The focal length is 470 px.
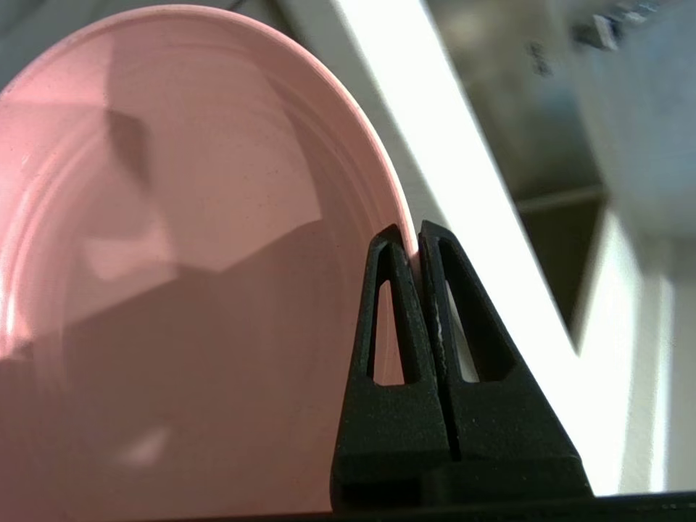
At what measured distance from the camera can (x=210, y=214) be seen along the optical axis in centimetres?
19.8

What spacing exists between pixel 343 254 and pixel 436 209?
24.0cm

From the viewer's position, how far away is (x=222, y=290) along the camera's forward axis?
19.2 centimetres

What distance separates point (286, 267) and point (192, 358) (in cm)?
5.4

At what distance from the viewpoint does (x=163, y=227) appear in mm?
201

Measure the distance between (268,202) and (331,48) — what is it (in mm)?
214

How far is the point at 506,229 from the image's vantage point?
0.476 metres

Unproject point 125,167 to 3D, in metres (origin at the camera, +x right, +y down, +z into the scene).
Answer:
(-0.091, -0.038, 0.200)

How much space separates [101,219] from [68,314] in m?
0.042

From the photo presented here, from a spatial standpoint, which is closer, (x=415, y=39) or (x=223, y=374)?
(x=223, y=374)

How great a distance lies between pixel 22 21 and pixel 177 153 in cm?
40.4

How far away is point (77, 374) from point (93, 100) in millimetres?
113

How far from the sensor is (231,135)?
0.189 meters

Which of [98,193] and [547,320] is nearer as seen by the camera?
[98,193]

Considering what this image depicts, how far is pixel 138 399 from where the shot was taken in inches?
7.73

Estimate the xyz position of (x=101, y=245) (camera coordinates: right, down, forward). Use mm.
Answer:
(-101, -6, 201)

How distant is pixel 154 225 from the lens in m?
0.201

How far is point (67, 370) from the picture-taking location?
7.96 inches

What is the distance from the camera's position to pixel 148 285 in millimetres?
198

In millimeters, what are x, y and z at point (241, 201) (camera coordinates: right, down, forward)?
(-42, -24, 192)

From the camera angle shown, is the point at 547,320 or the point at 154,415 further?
the point at 547,320
